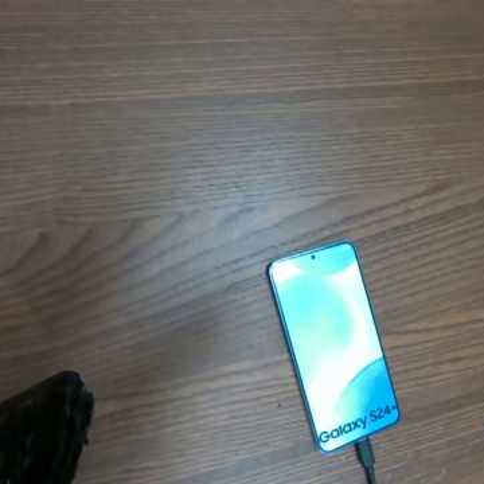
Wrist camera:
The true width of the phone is 7.5 cm.
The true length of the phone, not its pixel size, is 15.7 cm.
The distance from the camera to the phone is 35.1 cm.
